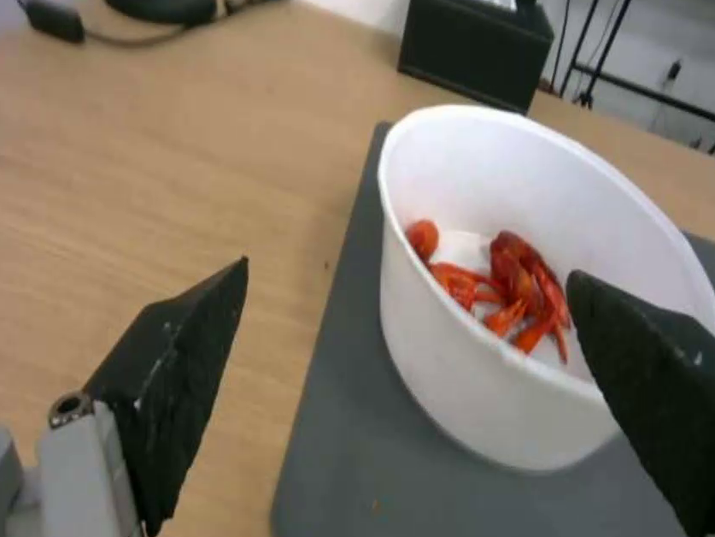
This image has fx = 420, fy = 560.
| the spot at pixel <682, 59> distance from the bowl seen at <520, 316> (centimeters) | 317.9 |
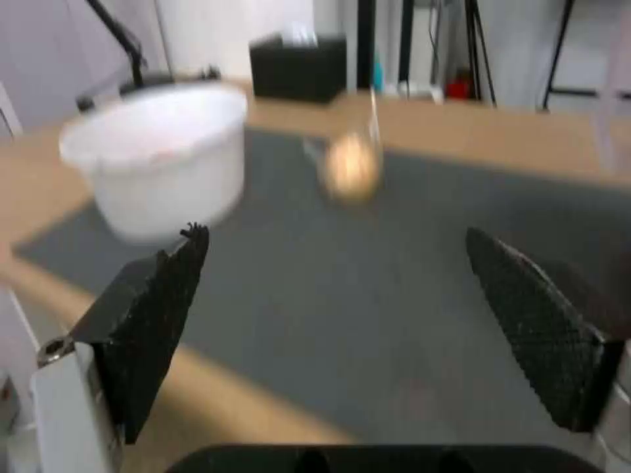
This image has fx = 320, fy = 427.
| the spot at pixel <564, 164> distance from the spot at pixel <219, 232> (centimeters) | 50.6 |
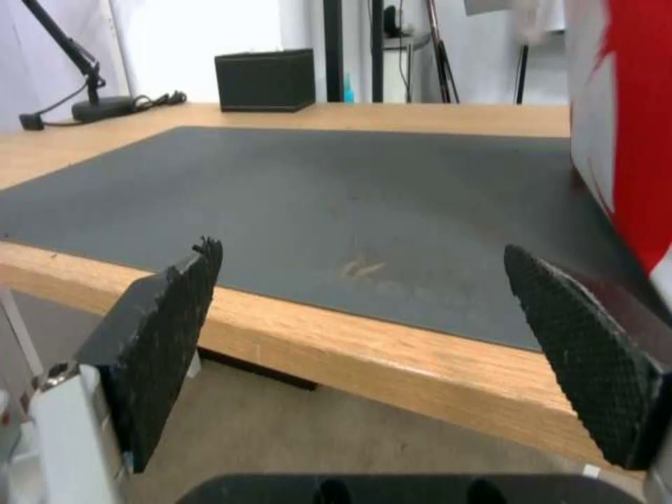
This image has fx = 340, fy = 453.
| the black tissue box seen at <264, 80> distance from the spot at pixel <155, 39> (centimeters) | 45.9 |
